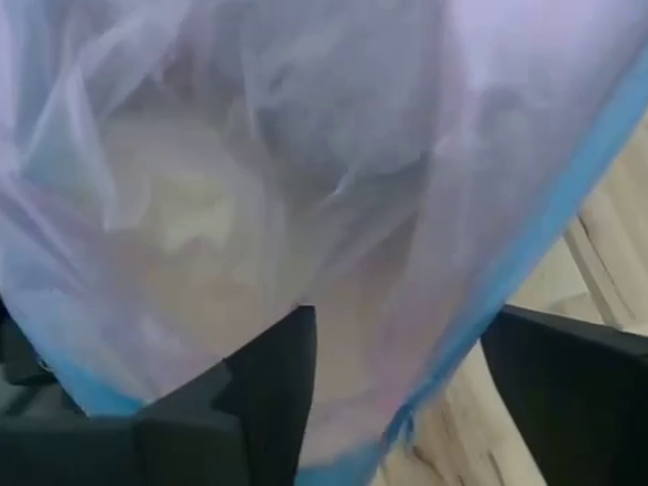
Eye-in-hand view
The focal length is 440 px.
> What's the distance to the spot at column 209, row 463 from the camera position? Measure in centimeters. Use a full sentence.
Measured from the camera, the spot at column 209, row 463 is 5.4 centimeters away.
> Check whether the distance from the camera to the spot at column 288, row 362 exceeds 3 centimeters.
Yep.
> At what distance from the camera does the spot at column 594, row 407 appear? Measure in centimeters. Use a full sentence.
Looking through the camera, the spot at column 594, row 407 is about 5.6 centimeters away.
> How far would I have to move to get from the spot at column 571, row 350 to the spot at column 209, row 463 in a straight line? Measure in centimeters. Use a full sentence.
distance from the spot at column 571, row 350 to the spot at column 209, row 463 is roughly 6.1 centimeters
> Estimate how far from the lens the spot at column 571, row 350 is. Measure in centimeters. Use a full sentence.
From the lens, the spot at column 571, row 350 is about 7.3 centimeters away.
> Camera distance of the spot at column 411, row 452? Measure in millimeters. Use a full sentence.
The depth of the spot at column 411, row 452 is 283 millimeters.
